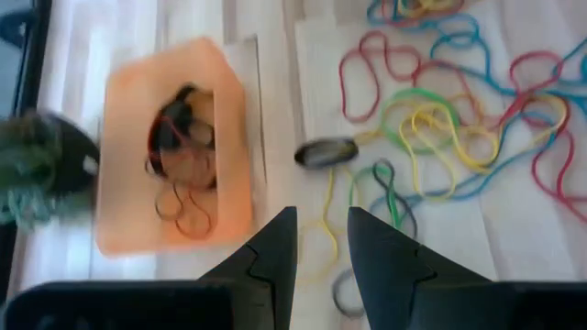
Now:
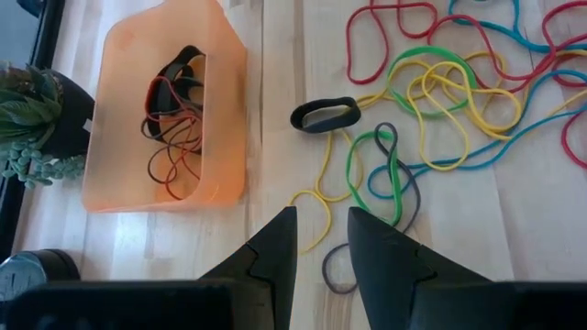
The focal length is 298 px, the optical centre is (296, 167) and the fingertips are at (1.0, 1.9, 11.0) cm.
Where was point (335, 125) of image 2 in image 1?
[335, 160]
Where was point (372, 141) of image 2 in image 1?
[371, 175]
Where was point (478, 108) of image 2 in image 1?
[461, 145]
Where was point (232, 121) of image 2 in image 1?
[238, 160]
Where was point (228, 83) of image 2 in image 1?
[232, 120]
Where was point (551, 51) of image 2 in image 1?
[519, 95]
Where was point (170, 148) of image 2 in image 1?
[175, 186]
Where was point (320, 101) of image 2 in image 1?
[322, 138]
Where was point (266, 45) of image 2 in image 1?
[263, 82]
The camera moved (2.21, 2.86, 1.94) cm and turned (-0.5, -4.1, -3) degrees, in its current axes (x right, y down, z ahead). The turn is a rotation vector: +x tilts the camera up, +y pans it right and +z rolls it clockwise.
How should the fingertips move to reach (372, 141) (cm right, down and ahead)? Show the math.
Match in image 1: (371, 175)
Lens distortion: small
Without the rotation = (371, 175) rotated by (0.5, 4.1, 3) degrees = (394, 177)
Parallax in y = 177 - 141 = 36 px
Pixels from centre = 177 - 167 = 10 px
Depth = (focal length · move down - pixels from centre · move ahead) / parallax = (298 · 2.86 - 10 · 1.94) / 36 = (852.28 - 19.4) / 36 = 832.88 / 36 = 23.1 cm
Right of the camera = (x - centre x) · depth / focal length = (372 - 296) · 23.1 / 298 = 5.9 cm
Down from the camera = (y - centre y) · depth / focal length = (141 - 167) · 23.1 / 298 = -2.0 cm
From the fingertips = (right, down, depth) - fingertips = (5.9, -2.0, 23.1) - (1.0, 1.9, 11.0) = (4.9, -3.9, 12.1) cm
Would closing now pinch that exact spot? no
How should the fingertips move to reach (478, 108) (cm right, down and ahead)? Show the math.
Match in image 1: (461, 145)
Lens distortion: small
Without the rotation = (461, 145) rotated by (0.5, 4.1, 3) degrees = (491, 151)
Parallax in y = 151 - 108 = 43 px
Pixels from centre = 151 - 167 = -16 px
Depth = (focal length · move down - pixels from centre · move ahead) / parallax = (298 · 2.86 - (-16) · 1.94) / 43 = (852.28 - (-31.04)) / 43 = 883.32 / 43 = 20.5 cm
Right of the camera ≈ 12.7 cm
Down from the camera ≈ -4.1 cm
From the fingertips = (right, down, depth) - fingertips = (12.7, -4.1, 20.5) - (1.0, 1.9, 11.0) = (11.7, -6.0, 9.5) cm
Would closing now pinch that exact spot? no
